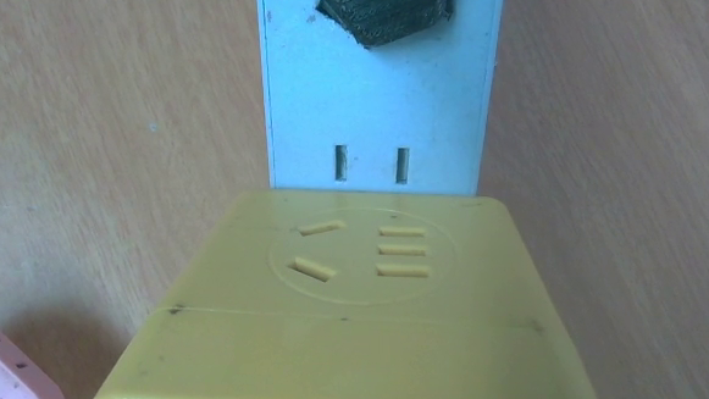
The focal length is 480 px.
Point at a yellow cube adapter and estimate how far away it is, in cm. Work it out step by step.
Pixel: (358, 363)
Opposite edges: (120, 360), (580, 360)
Size in pixels = 580 - 120 = 460 px
Physical size ≈ 6.2 cm
Depth = focal length * physical size / size in pixels = 480 * 6.2 / 460 = 6.5 cm
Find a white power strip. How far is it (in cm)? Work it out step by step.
Pixel: (391, 116)
Opposite edges: (262, 70), (493, 70)
Size in pixels = 493 - 262 = 231 px
Physical size ≈ 5.0 cm
Depth = focal length * physical size / size in pixels = 480 * 5.0 / 231 = 10.4 cm
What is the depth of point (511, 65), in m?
0.247
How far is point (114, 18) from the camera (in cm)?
22.2
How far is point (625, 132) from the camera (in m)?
0.251
